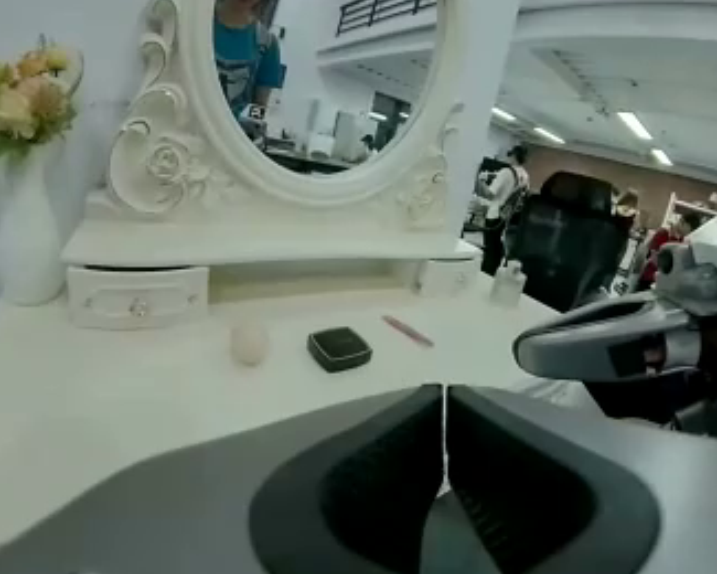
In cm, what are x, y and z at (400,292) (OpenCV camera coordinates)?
(8.3, 1.2, 66.9)

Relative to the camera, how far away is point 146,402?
314 mm

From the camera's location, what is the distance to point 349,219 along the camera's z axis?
0.657 meters

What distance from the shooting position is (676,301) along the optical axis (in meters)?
0.139

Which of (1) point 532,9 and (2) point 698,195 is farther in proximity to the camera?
(2) point 698,195

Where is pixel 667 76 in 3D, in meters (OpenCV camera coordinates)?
(2.809, -1.923, 1.841)

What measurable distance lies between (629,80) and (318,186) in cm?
393.6

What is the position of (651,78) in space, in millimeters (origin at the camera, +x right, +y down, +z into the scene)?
(2819, -2017, 2039)

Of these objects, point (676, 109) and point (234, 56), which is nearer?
point (234, 56)

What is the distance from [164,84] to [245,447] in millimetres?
515

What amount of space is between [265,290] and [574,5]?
3074 mm

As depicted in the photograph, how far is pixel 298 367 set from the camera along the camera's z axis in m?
0.412

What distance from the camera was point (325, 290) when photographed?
2.028 feet

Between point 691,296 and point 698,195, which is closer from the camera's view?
point 691,296

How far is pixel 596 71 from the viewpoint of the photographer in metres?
2.535

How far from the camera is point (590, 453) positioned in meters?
0.060

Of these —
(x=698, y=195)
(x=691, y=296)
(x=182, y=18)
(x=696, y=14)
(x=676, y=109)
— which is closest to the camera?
(x=691, y=296)

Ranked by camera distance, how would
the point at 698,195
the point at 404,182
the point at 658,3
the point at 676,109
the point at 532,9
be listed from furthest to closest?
1. the point at 698,195
2. the point at 676,109
3. the point at 532,9
4. the point at 658,3
5. the point at 404,182

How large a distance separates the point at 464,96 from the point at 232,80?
0.489 meters

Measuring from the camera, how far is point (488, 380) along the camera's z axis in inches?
17.00

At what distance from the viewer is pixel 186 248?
44.2 cm

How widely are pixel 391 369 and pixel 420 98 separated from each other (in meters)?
0.564

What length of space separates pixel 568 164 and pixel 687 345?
513.5cm
